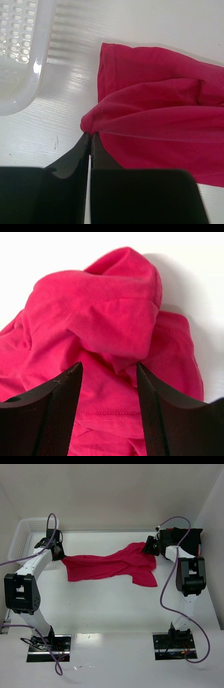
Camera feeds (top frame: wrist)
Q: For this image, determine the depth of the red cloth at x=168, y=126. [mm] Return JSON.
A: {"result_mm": 232}
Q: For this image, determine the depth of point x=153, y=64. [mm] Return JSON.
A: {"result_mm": 243}
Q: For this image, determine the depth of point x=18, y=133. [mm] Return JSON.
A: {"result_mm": 253}
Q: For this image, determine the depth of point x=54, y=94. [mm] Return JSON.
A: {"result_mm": 247}
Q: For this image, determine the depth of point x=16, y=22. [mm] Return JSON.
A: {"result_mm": 221}
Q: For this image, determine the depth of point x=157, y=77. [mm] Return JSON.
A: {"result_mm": 247}
